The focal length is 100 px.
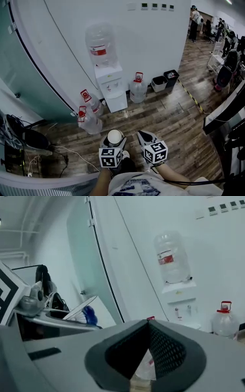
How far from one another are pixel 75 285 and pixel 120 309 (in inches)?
42.12

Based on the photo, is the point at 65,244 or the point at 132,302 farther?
the point at 65,244

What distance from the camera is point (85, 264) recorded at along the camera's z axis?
1.260 metres

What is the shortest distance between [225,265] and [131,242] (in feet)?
3.439

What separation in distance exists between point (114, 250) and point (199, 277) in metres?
0.988

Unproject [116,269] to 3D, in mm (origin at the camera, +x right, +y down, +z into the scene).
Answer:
(-67, -262, 1088)

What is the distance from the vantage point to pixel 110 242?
1.033m

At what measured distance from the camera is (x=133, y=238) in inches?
38.93

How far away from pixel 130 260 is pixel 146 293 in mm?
428

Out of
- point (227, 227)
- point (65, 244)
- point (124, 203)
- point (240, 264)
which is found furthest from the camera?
point (65, 244)

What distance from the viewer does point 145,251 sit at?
38.53 inches

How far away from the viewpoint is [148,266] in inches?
40.37

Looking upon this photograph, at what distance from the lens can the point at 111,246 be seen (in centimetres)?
104.3

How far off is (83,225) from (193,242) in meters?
1.269

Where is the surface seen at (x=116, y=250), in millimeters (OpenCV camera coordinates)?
(-83, -502, 1115)

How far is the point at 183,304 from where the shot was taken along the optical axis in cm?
74.6

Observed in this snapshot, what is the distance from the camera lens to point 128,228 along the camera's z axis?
0.977 metres

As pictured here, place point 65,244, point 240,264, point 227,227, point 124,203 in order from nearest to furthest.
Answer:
point 227,227 < point 240,264 < point 124,203 < point 65,244

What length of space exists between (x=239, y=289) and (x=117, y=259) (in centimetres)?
141.7

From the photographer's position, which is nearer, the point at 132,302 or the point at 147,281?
the point at 147,281

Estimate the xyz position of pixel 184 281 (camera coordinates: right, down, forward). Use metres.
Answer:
(0.524, -0.081, 0.737)

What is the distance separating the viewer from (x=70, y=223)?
1.294m

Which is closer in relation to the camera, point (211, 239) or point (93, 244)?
point (211, 239)
